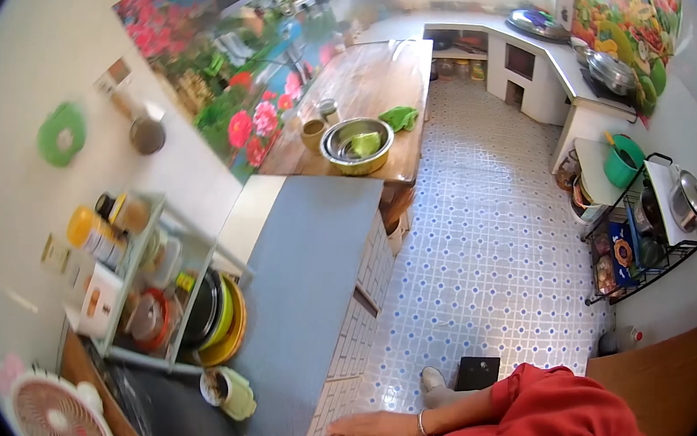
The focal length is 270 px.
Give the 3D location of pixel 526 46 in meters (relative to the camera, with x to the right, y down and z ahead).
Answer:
(1.419, -1.365, 1.425)

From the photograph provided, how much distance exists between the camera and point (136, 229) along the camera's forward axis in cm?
48.1

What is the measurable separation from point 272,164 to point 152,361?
962 millimetres

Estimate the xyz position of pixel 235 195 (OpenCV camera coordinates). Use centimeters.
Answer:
(-48.5, -9.3, 107.0)

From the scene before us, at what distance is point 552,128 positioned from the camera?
185.5 cm

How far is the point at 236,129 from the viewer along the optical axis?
1005 millimetres

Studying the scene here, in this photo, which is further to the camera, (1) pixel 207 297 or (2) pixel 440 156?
(2) pixel 440 156

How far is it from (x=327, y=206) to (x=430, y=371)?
1.006 meters

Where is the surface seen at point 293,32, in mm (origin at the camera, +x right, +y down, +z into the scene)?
(-320, -1051, 1220)

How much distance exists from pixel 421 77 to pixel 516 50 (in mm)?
1206

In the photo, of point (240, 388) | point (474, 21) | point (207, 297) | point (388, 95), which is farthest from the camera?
point (474, 21)

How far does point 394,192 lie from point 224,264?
81.8cm

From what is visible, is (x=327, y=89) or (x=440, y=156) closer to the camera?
(x=327, y=89)

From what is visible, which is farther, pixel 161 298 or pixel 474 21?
pixel 474 21

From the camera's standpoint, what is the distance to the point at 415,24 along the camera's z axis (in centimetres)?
178.6

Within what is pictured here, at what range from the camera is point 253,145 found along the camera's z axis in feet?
3.701

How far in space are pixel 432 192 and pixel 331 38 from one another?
1307 millimetres

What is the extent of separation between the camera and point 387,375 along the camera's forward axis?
47.94 inches

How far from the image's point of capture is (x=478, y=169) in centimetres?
174.2

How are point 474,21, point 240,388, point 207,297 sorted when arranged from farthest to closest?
point 474,21 → point 207,297 → point 240,388

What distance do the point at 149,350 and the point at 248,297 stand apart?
389mm

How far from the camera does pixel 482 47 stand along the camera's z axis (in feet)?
6.929

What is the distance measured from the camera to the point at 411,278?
146.7 cm
